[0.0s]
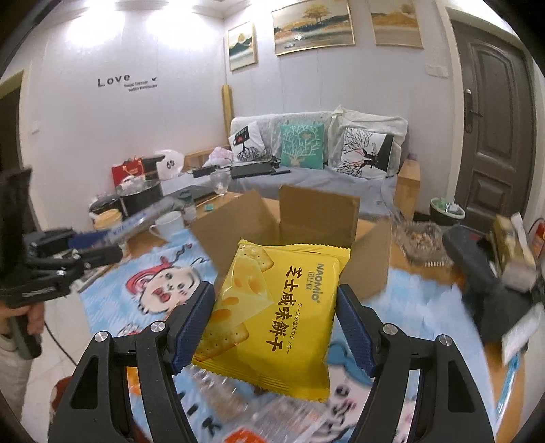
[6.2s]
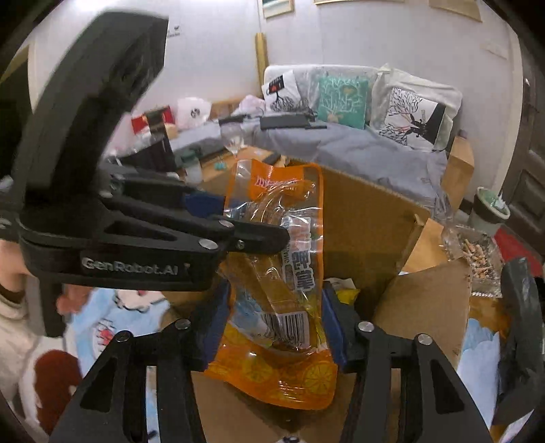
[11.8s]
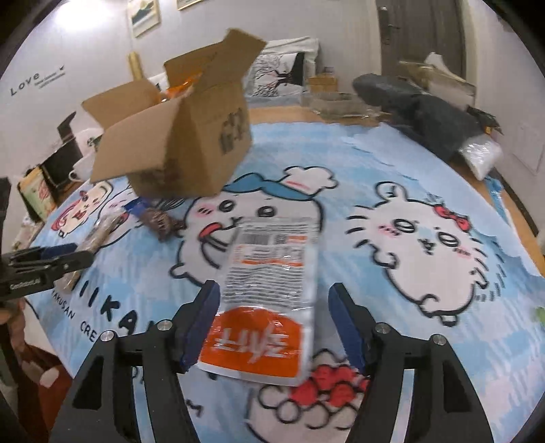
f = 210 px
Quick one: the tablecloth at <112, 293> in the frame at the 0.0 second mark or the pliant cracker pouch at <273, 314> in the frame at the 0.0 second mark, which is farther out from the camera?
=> the tablecloth
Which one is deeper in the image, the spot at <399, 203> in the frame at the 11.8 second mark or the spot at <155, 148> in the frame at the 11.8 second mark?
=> the spot at <399, 203> in the frame at the 11.8 second mark
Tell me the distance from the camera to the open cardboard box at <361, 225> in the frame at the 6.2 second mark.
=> 164 mm
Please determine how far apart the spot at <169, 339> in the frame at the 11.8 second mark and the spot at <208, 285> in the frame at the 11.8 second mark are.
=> 42 mm
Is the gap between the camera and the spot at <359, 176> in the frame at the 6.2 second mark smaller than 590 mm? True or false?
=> false
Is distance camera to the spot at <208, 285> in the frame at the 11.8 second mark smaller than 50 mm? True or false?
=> false
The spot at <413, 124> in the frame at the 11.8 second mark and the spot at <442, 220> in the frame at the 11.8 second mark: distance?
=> 178 mm
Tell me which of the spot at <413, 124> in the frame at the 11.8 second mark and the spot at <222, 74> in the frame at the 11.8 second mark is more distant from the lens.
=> the spot at <413, 124> in the frame at the 11.8 second mark
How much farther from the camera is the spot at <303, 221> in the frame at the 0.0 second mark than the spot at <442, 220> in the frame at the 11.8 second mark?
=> 179 mm
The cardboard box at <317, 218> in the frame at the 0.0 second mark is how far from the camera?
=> 318 mm
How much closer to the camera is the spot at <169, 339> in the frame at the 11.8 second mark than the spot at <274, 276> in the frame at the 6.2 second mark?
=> 57 mm
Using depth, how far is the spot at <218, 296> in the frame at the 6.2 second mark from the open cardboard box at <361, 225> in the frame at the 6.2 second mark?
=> 126 mm
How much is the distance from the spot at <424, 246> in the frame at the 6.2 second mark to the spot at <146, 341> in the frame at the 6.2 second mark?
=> 423 mm
